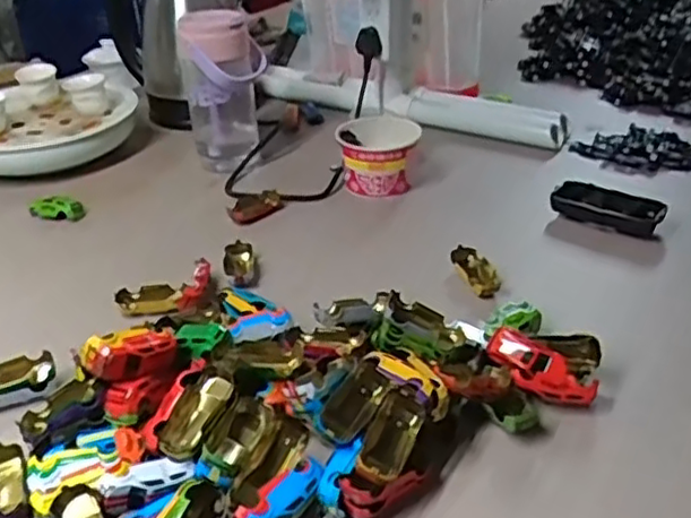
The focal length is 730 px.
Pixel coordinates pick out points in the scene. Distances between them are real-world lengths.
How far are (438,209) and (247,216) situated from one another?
0.698ft

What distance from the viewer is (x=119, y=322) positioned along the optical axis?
2.111ft

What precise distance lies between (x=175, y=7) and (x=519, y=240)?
1.890 ft

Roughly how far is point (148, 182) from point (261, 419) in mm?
429

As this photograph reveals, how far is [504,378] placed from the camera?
0.531m

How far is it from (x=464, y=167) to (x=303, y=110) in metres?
0.297

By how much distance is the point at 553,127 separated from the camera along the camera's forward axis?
0.847m

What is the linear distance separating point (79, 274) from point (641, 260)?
0.543 m

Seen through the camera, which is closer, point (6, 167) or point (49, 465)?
point (49, 465)

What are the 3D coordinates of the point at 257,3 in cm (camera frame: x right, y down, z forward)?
(-23.4, -67.6, 194.5)

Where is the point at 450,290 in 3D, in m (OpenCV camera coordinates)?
(0.096, 0.028, 0.668)

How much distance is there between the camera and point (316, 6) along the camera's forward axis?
1.102 meters

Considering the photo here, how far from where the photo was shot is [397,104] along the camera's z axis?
39.05 inches

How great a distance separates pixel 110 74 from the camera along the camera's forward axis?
1113 millimetres

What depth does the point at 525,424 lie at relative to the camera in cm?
49.7

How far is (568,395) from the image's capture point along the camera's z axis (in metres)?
0.517

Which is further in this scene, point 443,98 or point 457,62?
point 457,62

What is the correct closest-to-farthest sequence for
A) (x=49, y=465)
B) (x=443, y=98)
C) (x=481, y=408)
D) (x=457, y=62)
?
(x=49, y=465) < (x=481, y=408) < (x=443, y=98) < (x=457, y=62)

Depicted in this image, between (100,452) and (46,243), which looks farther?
(46,243)

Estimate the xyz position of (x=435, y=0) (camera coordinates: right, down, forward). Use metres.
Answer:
(0.126, -0.358, 1.016)

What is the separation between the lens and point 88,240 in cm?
78.2

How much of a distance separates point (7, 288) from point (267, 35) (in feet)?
2.557

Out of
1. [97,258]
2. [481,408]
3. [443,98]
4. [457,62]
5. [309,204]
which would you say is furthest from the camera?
[457,62]
